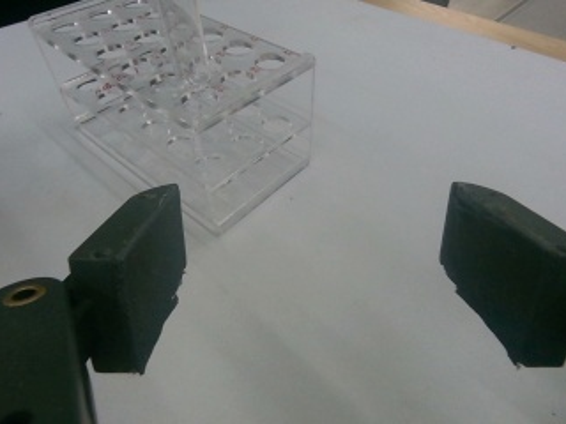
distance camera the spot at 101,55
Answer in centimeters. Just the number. 21
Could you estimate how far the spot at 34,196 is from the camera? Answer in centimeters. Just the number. 23
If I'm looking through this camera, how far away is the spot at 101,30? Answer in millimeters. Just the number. 227
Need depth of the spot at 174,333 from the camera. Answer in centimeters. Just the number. 17
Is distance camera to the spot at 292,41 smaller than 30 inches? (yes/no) yes
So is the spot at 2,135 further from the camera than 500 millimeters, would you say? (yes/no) no
